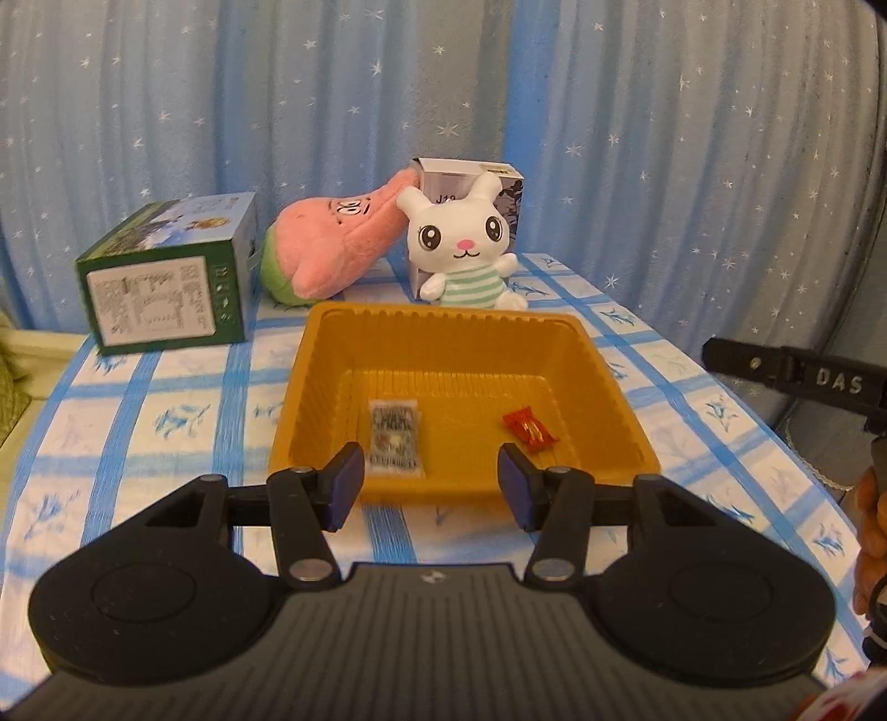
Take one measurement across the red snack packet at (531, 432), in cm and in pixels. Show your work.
True size ≈ 4.4 cm
Edge pixels: (513, 411), (545, 448)
Size in pixels = √((545 − 513)² + (448 − 411)²) = 49 px
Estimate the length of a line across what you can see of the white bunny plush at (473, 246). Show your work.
True size ≈ 11.8 cm
Edge pixels: (410, 260), (508, 239)
Size in pixels = √((508 − 410)² + (260 − 239)²) = 100 px
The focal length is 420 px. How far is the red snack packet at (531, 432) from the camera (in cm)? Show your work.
Depth = focal length × true size ÷ size in pixels = 420 × 4.4 ÷ 49 = 37.7 cm
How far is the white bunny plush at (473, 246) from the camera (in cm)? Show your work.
Depth = focal length × true size ÷ size in pixels = 420 × 11.8 ÷ 100 = 49.6 cm
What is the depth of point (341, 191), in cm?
72.9
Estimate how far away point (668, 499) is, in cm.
8.1
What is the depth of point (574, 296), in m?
0.632
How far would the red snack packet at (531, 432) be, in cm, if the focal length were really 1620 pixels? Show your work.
Depth = focal length × true size ÷ size in pixels = 1620 × 4.4 ÷ 49 = 145.5 cm
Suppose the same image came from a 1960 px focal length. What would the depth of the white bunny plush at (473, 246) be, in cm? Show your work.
Depth = focal length × true size ÷ size in pixels = 1960 × 11.8 ÷ 100 = 231.3 cm
